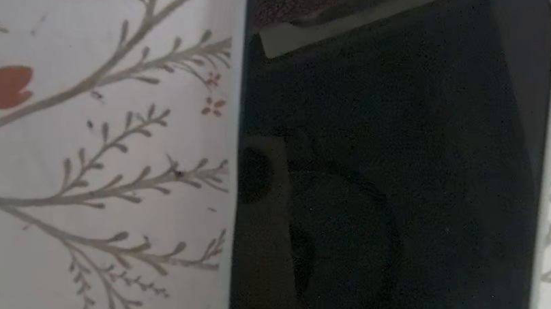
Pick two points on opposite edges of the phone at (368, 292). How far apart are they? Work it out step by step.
Actual span ≈ 7.4 cm
Endpoints: (226, 281), (534, 305)
Span in the image = √((534 − 226)² + (305 − 281)²) = 309 px
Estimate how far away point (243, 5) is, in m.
0.10
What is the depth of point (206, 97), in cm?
10.0
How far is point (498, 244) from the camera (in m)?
0.11
